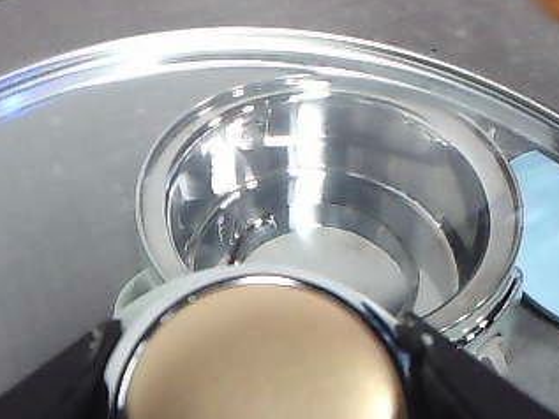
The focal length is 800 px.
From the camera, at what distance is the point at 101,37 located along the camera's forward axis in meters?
0.806

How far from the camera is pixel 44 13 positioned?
83.6 cm

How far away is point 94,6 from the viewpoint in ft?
2.772

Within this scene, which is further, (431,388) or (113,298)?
(113,298)

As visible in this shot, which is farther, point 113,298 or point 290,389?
point 113,298

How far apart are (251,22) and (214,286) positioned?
734 millimetres

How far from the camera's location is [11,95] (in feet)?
0.628

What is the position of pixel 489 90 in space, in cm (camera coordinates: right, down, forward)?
(5.6, -3.2, 21.4)

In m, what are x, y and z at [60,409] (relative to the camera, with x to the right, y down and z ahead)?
(-0.027, 0.024, 0.098)

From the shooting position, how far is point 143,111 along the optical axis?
70.6 centimetres

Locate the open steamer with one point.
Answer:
[328,196]

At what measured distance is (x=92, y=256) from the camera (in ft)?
2.001

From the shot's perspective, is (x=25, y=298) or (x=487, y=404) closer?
(x=487, y=404)

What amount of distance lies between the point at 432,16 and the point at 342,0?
0.096m

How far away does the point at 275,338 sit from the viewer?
4.39 inches

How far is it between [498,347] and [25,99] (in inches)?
12.89

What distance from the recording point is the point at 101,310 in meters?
0.579

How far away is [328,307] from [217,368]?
0.062 ft
